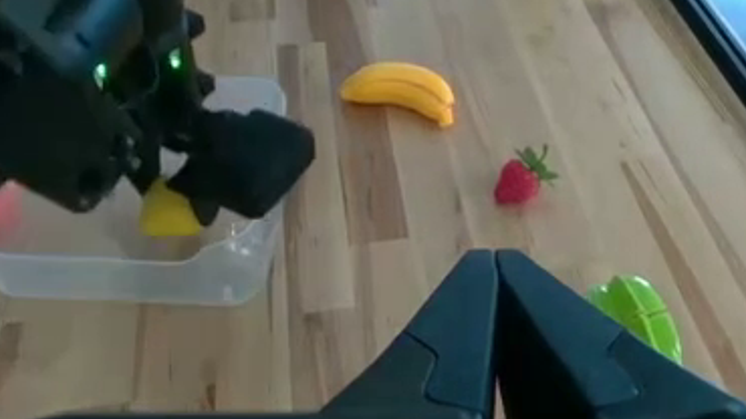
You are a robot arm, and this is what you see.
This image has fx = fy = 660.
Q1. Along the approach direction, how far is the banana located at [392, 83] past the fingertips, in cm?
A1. 43.1cm ahead.

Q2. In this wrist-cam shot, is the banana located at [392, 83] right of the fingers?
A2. no

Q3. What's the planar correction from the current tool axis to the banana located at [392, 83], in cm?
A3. In the gripper's frame, pointing the fingers straight at the banana located at [392, 83] calls for a shift of 4.5cm left and 7.0cm down.

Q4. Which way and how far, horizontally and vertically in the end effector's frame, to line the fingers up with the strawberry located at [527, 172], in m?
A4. The alignment correction needed for the strawberry located at [527, 172] in the end effector's frame is 0.058m right and 0.119m down.

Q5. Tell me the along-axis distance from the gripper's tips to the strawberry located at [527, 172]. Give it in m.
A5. Approx. 0.358m.

